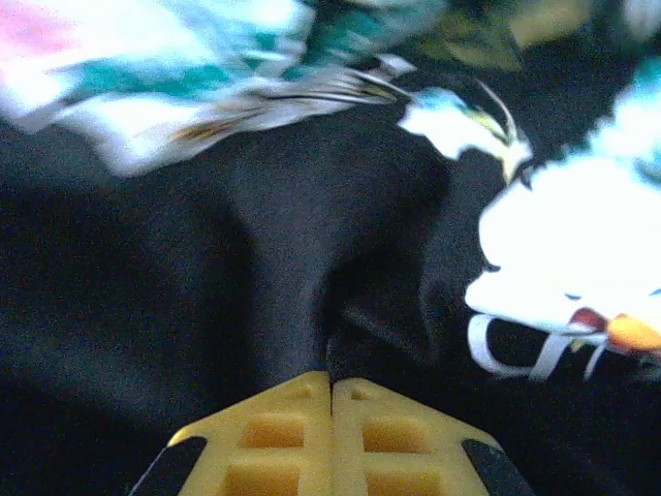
Please determine how far apart the surface at (305, 451) and the surface at (192, 434) are. 0.7 in
depth of the surface at (305, 451) 2.4 in
Estimate depth: the surface at (312, 474). 2.2 in
In this picture, how far from the camera is the surface at (414, 451)? 2.8 in
The surface at (312, 474) from the surface at (395, 422), distance? 0.8 in
